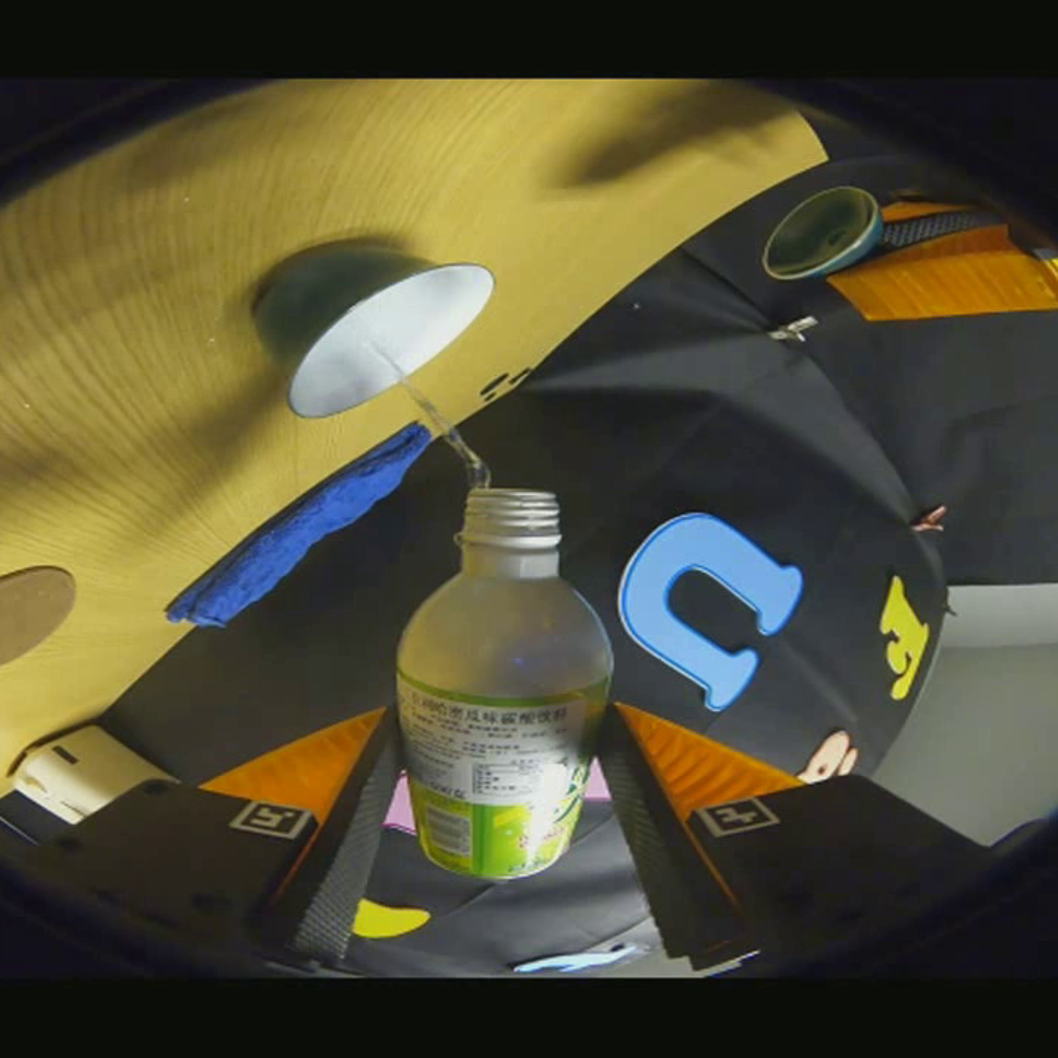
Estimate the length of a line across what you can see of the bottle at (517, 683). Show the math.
Real span ≈ 5.9 cm
Opposite edges: (398, 683), (609, 683)
Span in pixels = 609 - 398 = 211 px
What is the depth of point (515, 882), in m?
0.435
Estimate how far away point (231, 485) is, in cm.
25.6
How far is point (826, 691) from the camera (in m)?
0.654
